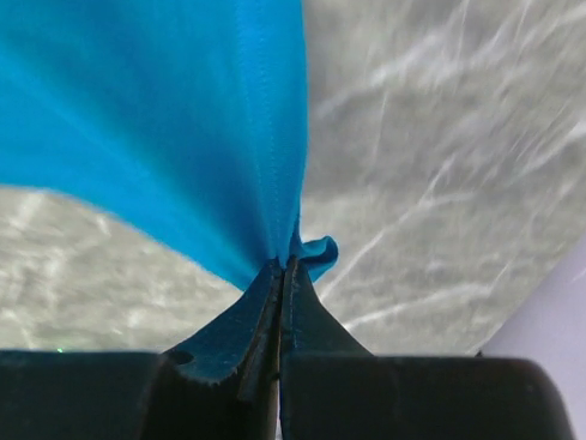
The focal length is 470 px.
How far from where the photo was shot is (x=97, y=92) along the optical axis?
0.157m

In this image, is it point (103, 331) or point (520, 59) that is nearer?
point (520, 59)

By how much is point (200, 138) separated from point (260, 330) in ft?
0.326

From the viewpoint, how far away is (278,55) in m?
0.156

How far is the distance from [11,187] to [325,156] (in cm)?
12.1

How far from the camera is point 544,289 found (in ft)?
0.977

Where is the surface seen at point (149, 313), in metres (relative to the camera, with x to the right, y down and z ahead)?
(-0.071, 0.046, 0.235)

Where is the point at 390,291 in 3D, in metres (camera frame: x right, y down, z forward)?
(0.053, 0.039, 0.258)

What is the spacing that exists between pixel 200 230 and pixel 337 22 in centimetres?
9.4

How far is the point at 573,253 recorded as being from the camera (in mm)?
272

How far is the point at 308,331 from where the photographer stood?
0.088 m

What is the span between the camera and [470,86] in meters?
0.185

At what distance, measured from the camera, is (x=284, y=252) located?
6.04 inches

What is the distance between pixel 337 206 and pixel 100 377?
183 mm

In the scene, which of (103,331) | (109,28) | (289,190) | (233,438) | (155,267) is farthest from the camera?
(103,331)

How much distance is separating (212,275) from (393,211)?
9.1 cm

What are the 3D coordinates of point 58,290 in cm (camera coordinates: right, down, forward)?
(-10.6, 3.2, 21.5)

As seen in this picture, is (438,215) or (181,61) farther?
(438,215)

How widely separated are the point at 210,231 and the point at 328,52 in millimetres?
82

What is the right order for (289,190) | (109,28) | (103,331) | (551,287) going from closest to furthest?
1. (109,28)
2. (289,190)
3. (103,331)
4. (551,287)

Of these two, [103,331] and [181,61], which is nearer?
[181,61]

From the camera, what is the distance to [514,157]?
213mm

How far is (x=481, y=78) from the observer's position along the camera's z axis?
0.183 meters
